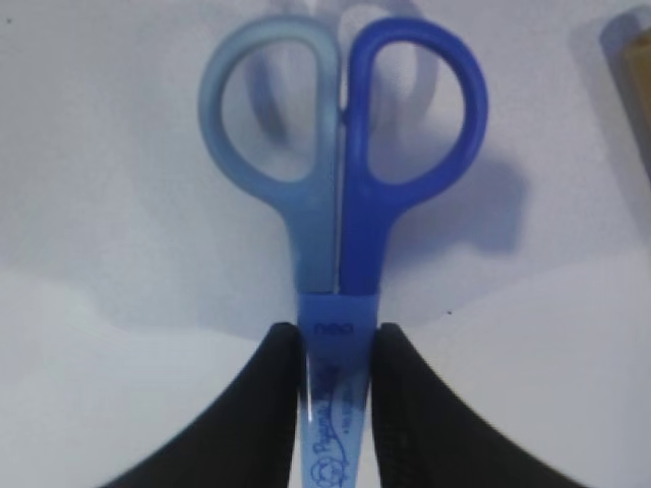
Quick one: depth of the point at <3, 300>, in mm? -> The camera depth at the point at <3, 300> is 130 mm.
Find the distance between the point at <470, 267> and the camera. (in mm) -> The camera is separated from the point at <470, 267> by 126 mm.
Looking at this photo, what's the depth of the point at <89, 182>, in mm? -> Looking through the camera, the point at <89, 182> is about 117 mm away.
